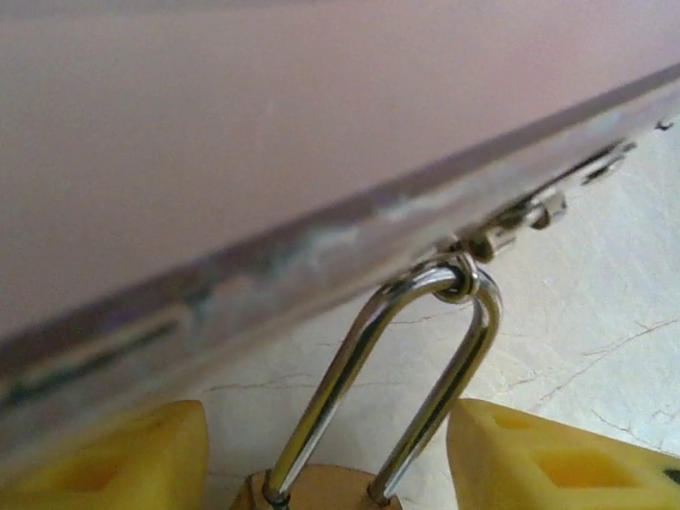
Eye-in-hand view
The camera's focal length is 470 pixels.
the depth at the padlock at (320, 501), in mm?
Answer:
~94 mm
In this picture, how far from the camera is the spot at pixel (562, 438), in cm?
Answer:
~7.4 cm
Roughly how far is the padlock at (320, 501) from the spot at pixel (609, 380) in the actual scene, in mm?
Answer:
~109 mm
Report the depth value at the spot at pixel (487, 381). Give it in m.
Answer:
~0.132 m
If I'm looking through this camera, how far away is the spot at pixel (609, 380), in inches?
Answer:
~6.1 in
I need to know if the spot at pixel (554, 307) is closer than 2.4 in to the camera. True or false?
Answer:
False
